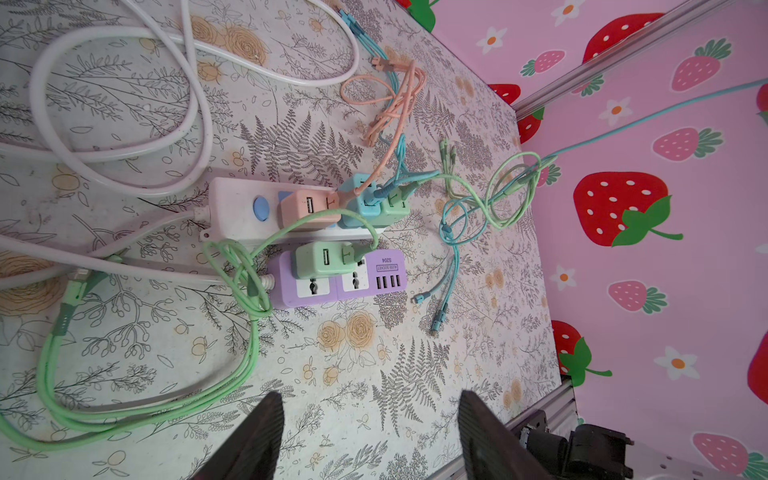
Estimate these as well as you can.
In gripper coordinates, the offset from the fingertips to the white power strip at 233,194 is 11.4 centimetres to the left, 2.8 centimetres up and 16.1 centimetres forward.
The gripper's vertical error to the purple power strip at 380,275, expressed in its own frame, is 7.4 centimetres down.
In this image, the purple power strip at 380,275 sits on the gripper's right.
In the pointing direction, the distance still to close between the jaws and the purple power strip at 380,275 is 20.4 centimetres.
